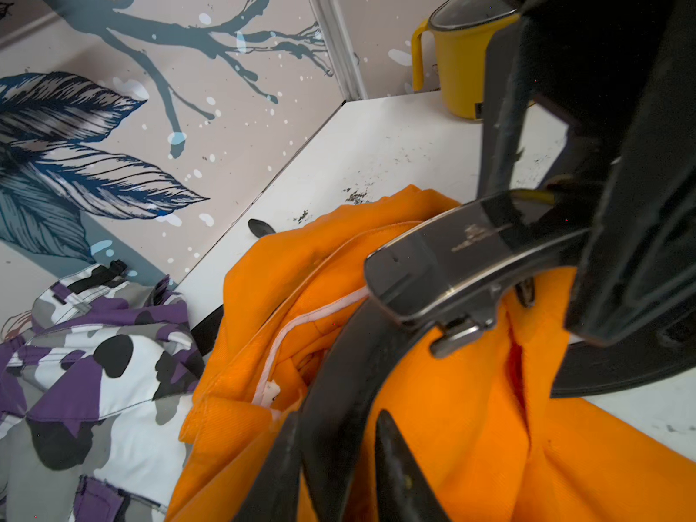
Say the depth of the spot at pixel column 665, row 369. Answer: 183 mm
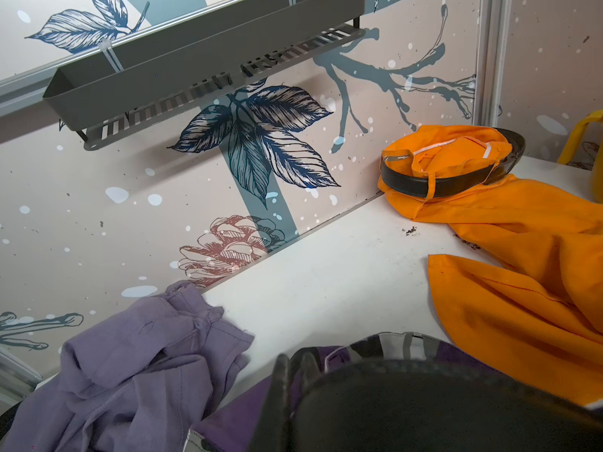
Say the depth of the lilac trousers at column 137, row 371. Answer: 334 mm
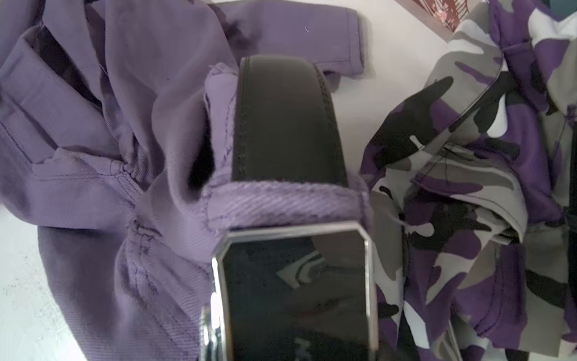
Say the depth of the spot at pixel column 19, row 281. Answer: 325 mm
